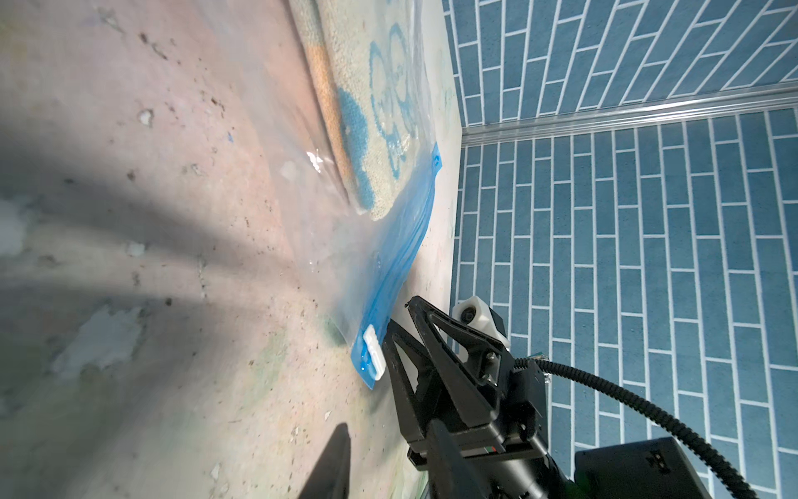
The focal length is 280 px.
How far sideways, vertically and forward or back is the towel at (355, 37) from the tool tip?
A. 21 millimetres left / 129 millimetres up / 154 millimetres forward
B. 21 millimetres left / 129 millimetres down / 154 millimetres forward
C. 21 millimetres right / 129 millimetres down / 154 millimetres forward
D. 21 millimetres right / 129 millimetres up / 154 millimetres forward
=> A
